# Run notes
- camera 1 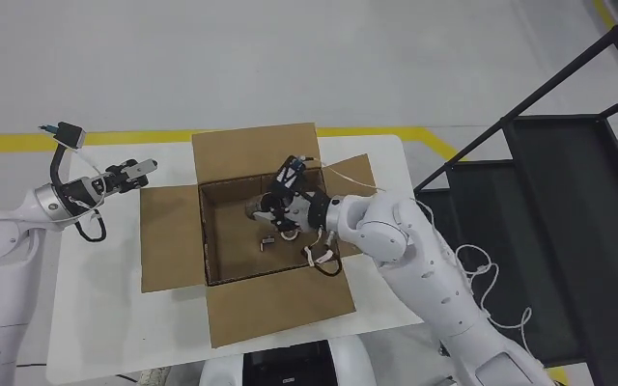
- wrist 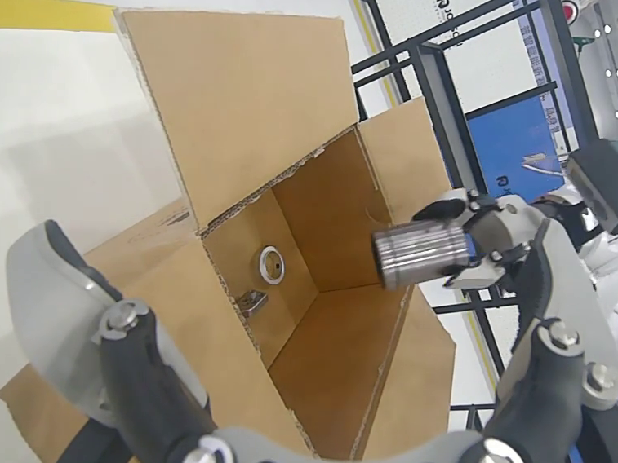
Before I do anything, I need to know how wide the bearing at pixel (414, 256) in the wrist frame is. 5.0 cm
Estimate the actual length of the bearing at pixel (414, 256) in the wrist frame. 8.2 cm
